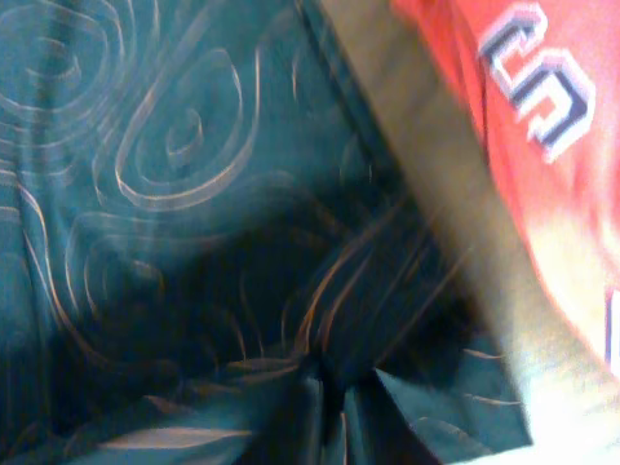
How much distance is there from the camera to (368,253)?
0.196 m

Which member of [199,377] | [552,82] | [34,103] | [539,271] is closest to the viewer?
[552,82]

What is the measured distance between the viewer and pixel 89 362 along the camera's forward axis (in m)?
0.245

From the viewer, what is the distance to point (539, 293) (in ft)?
0.575

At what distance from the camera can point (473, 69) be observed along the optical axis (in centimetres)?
16.3

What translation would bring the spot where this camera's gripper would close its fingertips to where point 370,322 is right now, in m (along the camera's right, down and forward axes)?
(0.024, 0.008, 0.101)

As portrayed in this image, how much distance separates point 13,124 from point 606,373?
33.5 cm

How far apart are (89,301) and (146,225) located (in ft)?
0.190

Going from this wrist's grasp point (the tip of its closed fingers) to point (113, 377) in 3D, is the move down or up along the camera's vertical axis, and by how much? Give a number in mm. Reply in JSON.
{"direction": "down", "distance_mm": 48}

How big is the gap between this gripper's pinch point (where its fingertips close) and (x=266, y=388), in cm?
12.7

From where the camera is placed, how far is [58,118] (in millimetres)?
245

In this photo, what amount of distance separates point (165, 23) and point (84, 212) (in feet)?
0.371

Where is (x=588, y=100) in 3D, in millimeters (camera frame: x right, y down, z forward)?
(101, -48, 146)

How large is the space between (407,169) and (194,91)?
4.62 inches

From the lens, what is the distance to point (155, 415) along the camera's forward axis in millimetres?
232

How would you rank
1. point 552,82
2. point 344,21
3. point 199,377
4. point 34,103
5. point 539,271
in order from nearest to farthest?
point 552,82
point 539,271
point 344,21
point 199,377
point 34,103

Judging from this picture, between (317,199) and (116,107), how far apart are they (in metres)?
0.125

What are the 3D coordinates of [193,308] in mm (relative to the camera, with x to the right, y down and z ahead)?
(-61, 40, 224)

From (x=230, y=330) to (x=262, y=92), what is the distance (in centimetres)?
12.1

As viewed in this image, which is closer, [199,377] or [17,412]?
[199,377]

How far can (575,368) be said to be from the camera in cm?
17.2

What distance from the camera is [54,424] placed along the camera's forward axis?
0.254 m

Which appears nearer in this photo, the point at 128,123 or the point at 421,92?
the point at 421,92

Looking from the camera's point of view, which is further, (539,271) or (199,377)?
(199,377)

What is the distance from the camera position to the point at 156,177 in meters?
0.228

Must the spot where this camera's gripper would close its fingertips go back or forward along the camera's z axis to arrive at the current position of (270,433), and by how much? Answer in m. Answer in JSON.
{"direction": "back", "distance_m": 0.032}

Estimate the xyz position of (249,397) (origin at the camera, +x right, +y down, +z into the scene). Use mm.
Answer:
(-30, 84, 214)
